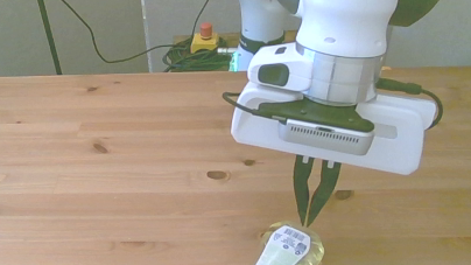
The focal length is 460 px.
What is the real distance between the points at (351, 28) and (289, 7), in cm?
8.2
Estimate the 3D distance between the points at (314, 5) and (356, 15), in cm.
3.9
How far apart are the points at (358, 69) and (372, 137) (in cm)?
8.4
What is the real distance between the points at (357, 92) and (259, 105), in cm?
10.4
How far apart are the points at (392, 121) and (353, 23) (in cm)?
11.4
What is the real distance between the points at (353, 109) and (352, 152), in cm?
5.0
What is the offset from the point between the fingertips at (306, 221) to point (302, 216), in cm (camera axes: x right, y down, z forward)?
-0.7, -0.9, -1.4
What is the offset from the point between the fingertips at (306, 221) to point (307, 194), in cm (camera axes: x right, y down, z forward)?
-0.5, -3.7, -2.7
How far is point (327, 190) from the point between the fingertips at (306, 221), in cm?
5.9
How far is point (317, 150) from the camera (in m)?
0.487
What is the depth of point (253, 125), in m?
0.500
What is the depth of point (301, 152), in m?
0.495
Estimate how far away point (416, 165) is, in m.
0.460
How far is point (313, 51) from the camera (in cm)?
43.4
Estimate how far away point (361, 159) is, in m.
0.476
